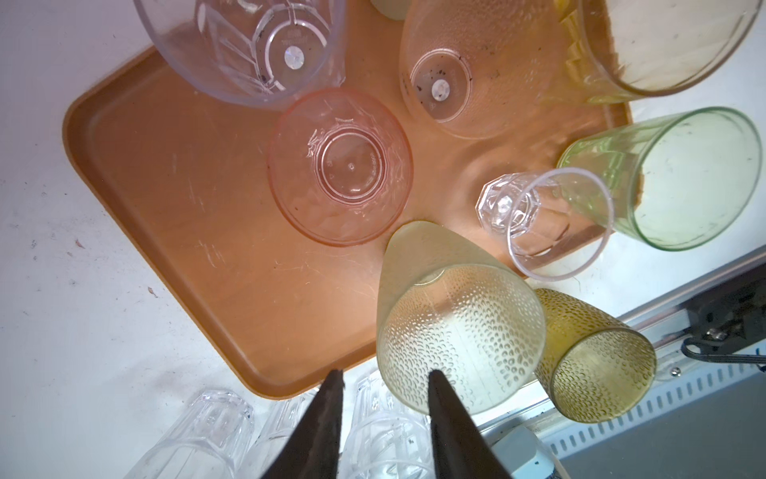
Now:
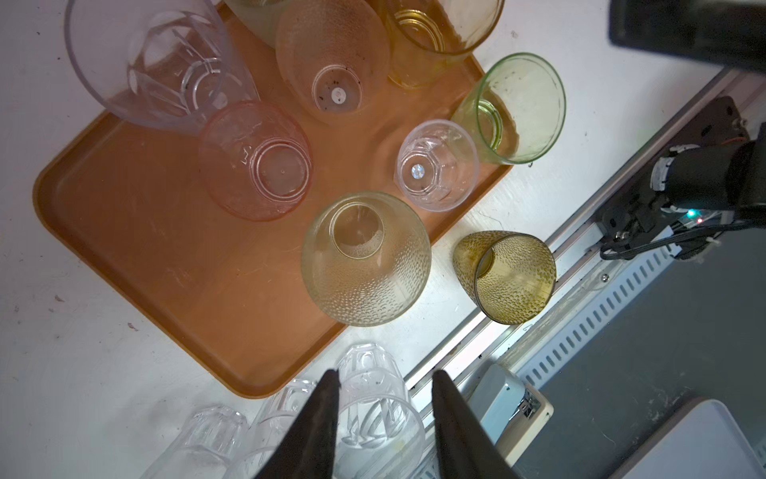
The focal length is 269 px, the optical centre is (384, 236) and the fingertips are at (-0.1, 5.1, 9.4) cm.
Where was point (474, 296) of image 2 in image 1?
[549, 374]
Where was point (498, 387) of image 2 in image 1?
[525, 455]
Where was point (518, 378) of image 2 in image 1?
[543, 445]
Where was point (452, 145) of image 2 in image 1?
[569, 190]
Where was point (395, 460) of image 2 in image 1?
out of view
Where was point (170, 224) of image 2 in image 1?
[211, 194]
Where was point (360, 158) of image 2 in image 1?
[444, 172]
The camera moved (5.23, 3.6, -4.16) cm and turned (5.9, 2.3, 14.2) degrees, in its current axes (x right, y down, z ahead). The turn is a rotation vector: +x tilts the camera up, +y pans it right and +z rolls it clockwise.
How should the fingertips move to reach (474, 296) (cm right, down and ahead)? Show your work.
Match in image 1: (549, 374)
Lens distortion: small
Without the rotation = (549, 374) rotated by (-5.9, -2.3, -14.2) degrees = (575, 361)
Shift in x = 575 - 474 = 101 px
Pixels from centre = 575 - 384 = 191 px
Depth = (focal length × move right - pixels from centre × move ahead) / shift = (269 × 5.23 - 191 × (-4.16)) / 101 = (1406.87 - (-794.56)) / 101 = 2201.43 / 101 = 21.8 cm
Right of the camera ≈ 7.3 cm
Down from the camera ≈ 4.6 cm
Offset = (right, down, depth) - fingertips = (7.3, 4.6, 21.8) - (-0.1, 5.1, 9.4) = (7.4, -0.5, 12.4) cm
Would the fingertips close on that exact spot? no
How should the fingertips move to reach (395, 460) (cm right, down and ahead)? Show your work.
Match in image 1: out of view, so can't triangulate
Estimated depth ≈ 24.0 cm
Right of the camera ≈ 1.0 cm
Down from the camera ≈ 18.7 cm
Offset = (right, down, depth) - fingertips = (1.0, 18.7, 24.0) - (-0.1, 5.1, 9.4) = (1.1, 13.6, 14.6) cm
Would the fingertips close on that exact spot? no
